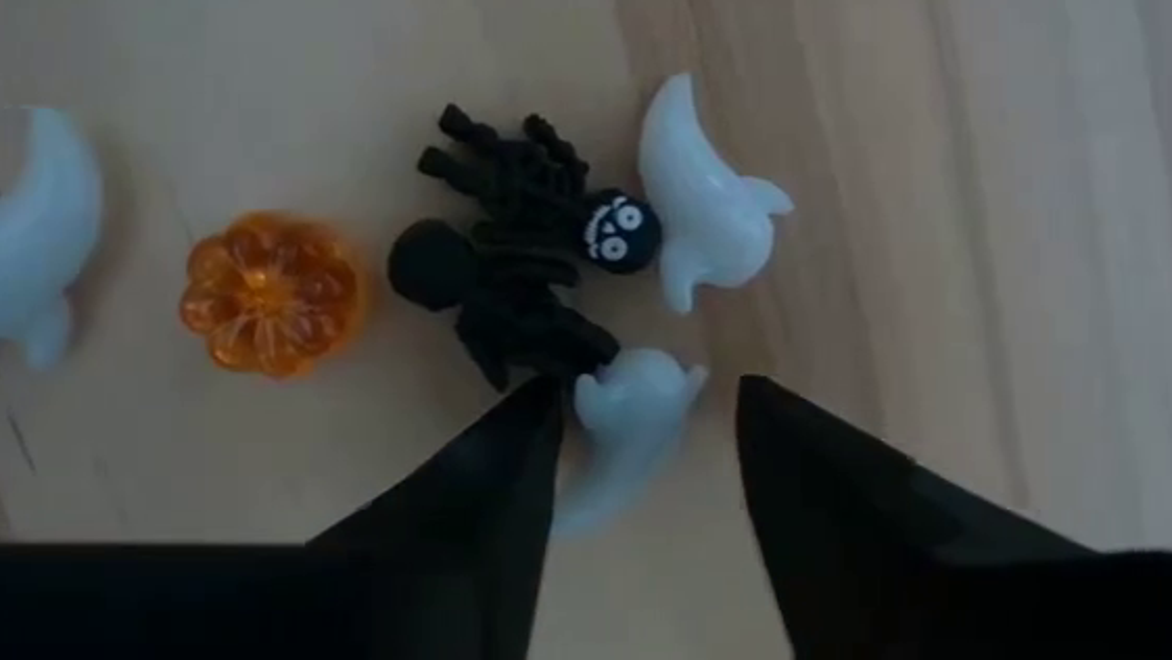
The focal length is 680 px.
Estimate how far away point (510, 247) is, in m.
0.09
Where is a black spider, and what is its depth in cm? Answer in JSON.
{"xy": [521, 264], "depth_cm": 9.6}
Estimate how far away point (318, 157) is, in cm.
9.4
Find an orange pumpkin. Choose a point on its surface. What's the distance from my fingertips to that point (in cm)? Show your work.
Where the fingertips would meet: pixel (642, 402), depth ≈ 10.9 cm
Orange pumpkin: pixel (272, 293), depth ≈ 8.9 cm
Forward = object depth − fingertip depth = 8.9 − 10.9 = -2.0 cm
Right of the fingertips ≈ -5.1 cm
Down from the fingertips ≈ -1.8 cm
Total distance = √(forward² + right² + down²) = √((-2.0)² + (-5.1)² + (-1.8)²) = 5.8 cm
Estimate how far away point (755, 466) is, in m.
0.09
